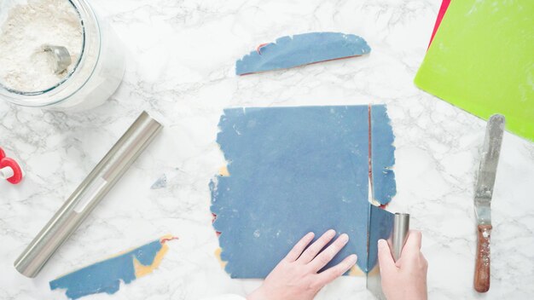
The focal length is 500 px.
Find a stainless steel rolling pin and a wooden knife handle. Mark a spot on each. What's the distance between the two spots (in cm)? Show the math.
Stainless steel rolling pin: at (88, 195), depth ~ 86.5 cm
Wooden knife handle: at (483, 259), depth ~ 84.9 cm
Difference in the image plane ~ 68.1 cm
Depth difference = 86.5 - 84.9 = 1.6 cm
Distance = sqrt(difference in the image plane**2 + depth difference**2) = sqrt(68.1**2 + 1.6**2) = 68.1 cm
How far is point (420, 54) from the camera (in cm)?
86.0
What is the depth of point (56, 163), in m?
0.89
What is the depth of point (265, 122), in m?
0.87
